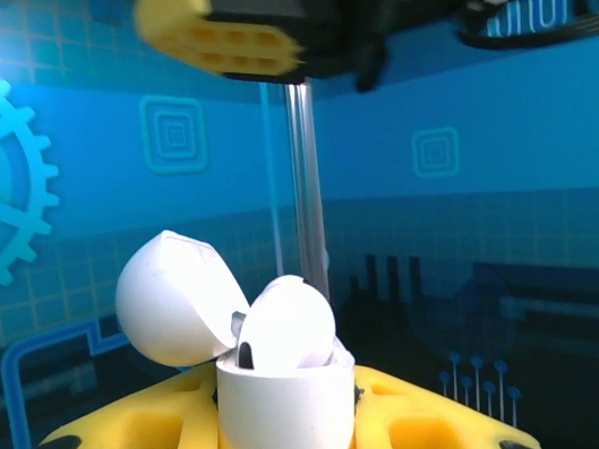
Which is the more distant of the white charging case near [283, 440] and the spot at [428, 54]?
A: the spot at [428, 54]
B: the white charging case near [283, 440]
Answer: A: the spot at [428, 54]
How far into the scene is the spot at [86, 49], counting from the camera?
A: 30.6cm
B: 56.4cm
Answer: B: 56.4cm
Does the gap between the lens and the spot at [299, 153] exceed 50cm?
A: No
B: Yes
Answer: B: Yes
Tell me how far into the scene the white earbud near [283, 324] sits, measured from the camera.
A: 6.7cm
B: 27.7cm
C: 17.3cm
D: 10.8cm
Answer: A: 6.7cm
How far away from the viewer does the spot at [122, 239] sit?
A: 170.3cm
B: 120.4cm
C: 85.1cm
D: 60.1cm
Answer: D: 60.1cm
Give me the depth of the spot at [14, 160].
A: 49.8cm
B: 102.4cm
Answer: A: 49.8cm
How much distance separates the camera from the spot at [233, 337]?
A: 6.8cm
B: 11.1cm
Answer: A: 6.8cm
